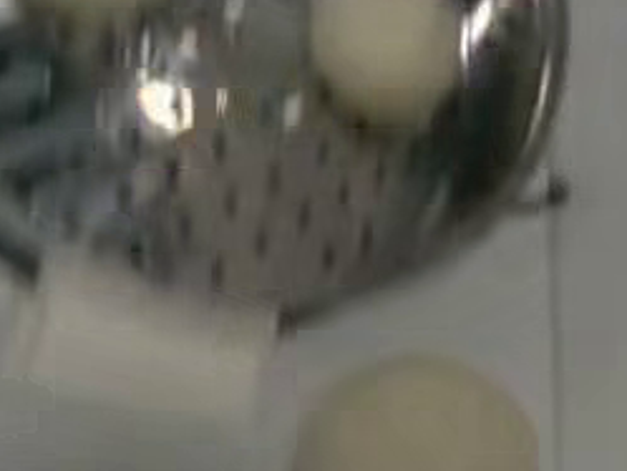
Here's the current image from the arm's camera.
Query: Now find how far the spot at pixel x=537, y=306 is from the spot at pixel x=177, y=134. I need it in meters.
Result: 0.347 m
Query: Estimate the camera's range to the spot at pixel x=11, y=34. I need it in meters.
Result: 0.356 m
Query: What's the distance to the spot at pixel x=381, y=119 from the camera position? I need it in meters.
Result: 0.404 m
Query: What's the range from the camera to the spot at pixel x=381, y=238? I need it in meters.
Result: 0.402 m
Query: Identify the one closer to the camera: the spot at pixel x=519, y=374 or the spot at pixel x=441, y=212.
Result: The spot at pixel x=441, y=212
